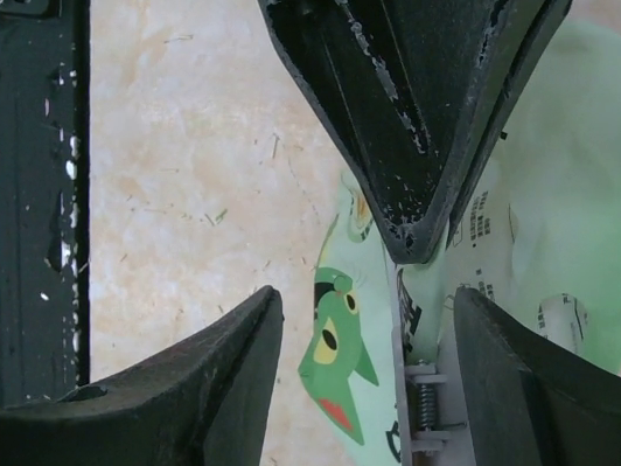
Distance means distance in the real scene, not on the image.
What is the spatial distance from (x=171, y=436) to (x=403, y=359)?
0.097 meters

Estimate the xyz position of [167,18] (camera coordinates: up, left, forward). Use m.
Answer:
(0.141, 0.093, 0.346)

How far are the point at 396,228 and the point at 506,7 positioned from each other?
0.213 feet

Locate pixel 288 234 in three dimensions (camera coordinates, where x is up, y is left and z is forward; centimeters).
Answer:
(-0.1, 1.4, 35.9)

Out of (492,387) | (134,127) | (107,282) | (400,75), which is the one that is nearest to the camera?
(492,387)

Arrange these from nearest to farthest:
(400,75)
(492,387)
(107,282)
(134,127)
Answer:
(492,387)
(400,75)
(134,127)
(107,282)

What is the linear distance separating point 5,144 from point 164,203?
0.114m

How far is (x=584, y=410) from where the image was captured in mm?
57

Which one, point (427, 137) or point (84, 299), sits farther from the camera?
point (84, 299)

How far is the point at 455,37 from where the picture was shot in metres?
0.107

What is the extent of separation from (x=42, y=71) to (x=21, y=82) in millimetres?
16

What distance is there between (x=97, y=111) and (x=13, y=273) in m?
0.133

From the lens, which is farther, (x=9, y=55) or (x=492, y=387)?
(x=9, y=55)

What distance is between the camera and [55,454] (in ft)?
0.168

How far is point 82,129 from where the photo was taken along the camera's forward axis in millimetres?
369

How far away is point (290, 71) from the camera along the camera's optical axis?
0.429 feet

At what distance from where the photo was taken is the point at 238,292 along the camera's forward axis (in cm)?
37.3

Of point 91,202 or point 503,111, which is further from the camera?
point 91,202

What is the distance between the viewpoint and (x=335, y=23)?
0.411 ft

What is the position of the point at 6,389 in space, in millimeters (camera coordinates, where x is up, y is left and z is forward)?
(-116, 223, 410)

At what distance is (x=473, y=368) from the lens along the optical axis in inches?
4.63

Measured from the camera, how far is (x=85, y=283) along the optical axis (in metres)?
0.388

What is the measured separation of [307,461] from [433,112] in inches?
13.36
